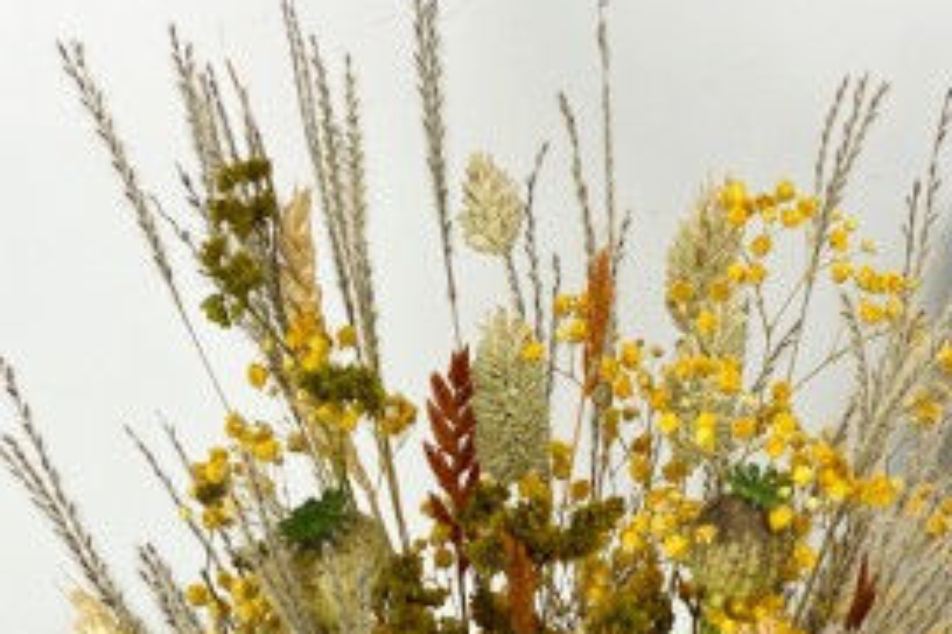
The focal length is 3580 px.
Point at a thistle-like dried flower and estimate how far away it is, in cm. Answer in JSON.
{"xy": [509, 401], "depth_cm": 91.1}
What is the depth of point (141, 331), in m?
1.106
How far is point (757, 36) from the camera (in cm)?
104.2
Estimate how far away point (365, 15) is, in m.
1.046
